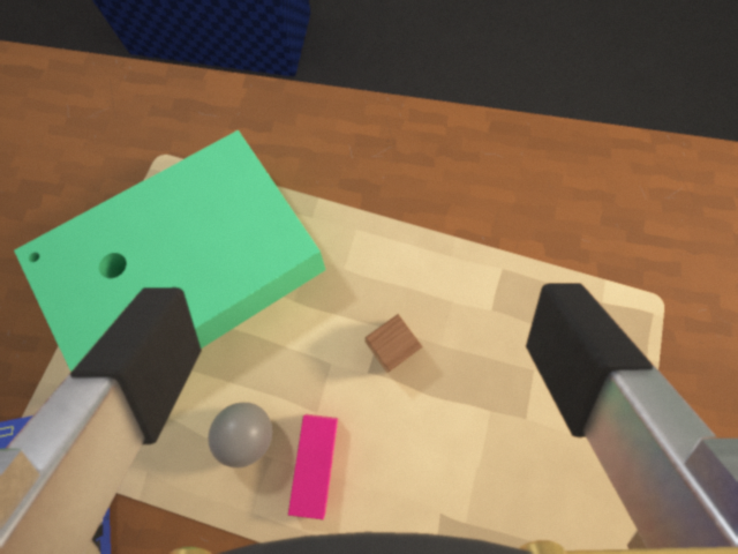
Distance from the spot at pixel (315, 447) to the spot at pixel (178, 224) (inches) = 8.7
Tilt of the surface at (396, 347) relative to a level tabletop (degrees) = 0
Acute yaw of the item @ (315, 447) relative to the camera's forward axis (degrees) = 3
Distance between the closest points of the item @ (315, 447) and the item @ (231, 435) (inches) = 0.9
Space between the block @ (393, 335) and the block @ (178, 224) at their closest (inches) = 3.1
